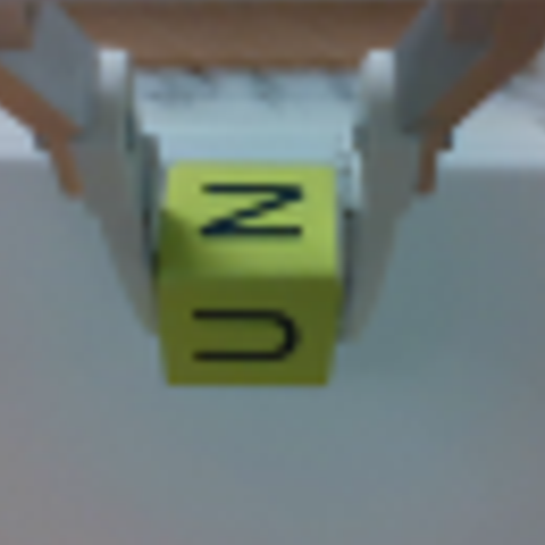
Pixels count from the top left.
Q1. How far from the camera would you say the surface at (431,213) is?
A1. Close to 0.258 m.

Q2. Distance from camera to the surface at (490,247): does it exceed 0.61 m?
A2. no

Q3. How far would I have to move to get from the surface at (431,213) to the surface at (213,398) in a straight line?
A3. My estimate is 0.096 m.

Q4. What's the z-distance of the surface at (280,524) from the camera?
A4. Roughly 0.317 m.

